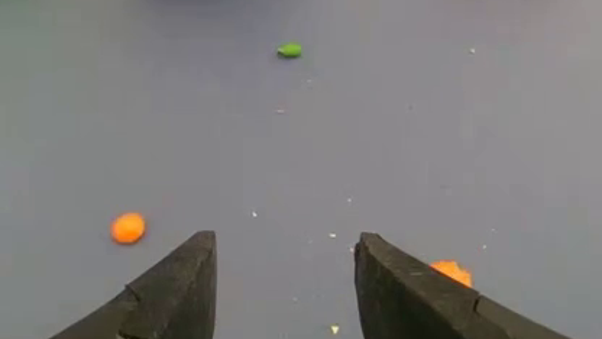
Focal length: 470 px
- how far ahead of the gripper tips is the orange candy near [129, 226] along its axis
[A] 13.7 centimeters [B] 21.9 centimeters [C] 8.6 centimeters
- C
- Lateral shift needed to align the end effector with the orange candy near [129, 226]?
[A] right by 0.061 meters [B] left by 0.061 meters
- B
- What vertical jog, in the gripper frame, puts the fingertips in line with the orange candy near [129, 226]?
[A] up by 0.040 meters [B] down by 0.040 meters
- B
